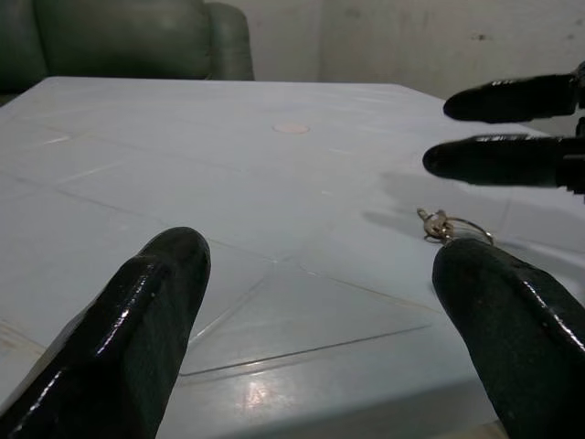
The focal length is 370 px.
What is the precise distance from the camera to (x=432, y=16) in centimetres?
100.5

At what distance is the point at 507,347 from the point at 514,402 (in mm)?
10

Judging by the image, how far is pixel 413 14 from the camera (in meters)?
1.077

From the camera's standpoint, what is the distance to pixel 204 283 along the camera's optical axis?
0.098 meters

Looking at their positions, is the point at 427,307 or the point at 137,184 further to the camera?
the point at 137,184

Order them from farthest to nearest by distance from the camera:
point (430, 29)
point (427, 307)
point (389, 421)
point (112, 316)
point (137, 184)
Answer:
point (430, 29) → point (137, 184) → point (427, 307) → point (389, 421) → point (112, 316)

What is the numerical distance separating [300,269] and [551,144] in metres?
0.151

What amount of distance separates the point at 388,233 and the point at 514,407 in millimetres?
202

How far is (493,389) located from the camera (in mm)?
77

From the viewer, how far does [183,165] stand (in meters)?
0.365

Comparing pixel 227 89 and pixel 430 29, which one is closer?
pixel 227 89

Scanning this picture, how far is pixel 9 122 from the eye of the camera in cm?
46.1

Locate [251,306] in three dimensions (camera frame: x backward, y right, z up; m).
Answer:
(-0.196, -0.023, -0.048)

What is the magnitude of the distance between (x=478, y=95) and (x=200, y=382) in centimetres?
24.7

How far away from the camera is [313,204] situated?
0.306 metres

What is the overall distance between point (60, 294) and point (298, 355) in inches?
5.08

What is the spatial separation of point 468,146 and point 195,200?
0.201 meters

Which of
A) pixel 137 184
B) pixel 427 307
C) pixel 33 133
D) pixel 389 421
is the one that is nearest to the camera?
pixel 389 421

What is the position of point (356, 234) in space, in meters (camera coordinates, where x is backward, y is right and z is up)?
(-0.266, 0.043, -0.013)

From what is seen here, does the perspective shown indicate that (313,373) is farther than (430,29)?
No

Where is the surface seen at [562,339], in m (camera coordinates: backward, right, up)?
(-0.060, 0.044, -0.020)

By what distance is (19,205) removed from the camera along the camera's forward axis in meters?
0.273

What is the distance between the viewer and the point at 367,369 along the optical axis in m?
0.166
